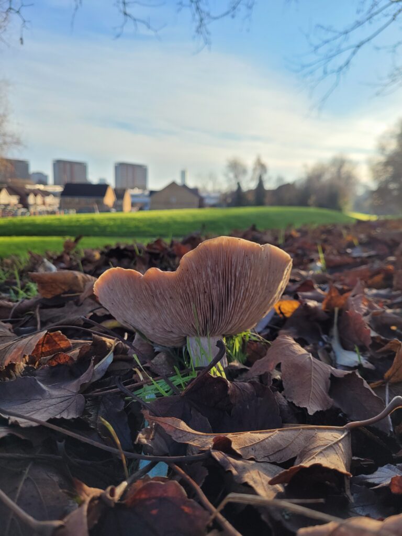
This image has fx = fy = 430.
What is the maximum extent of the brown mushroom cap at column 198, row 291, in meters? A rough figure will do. ~0.09 meters
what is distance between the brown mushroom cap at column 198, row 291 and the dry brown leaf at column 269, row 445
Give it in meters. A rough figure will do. ~0.08 meters
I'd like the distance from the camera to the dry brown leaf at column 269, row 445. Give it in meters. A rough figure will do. ~0.18 meters
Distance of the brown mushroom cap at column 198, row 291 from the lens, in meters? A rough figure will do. ~0.21 meters
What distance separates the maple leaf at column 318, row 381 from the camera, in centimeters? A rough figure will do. ~22 centimeters
